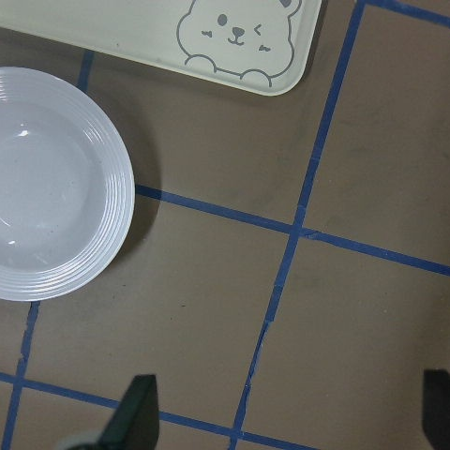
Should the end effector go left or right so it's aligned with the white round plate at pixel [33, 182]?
Left, I think.
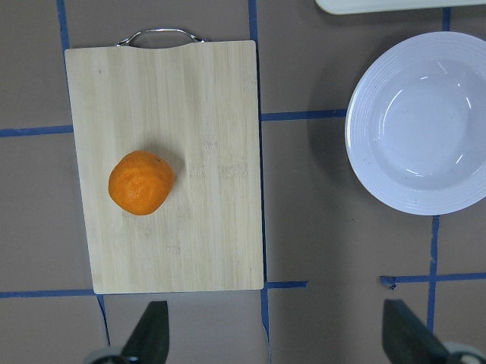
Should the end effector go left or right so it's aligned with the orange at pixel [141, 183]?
Left, I think.
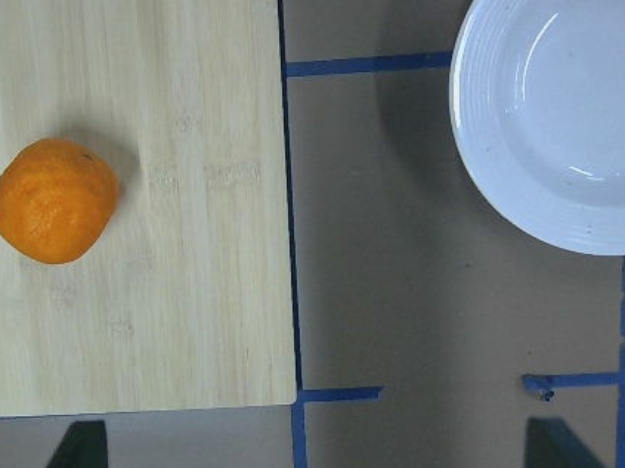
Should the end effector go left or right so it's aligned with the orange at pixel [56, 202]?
Left, I think.
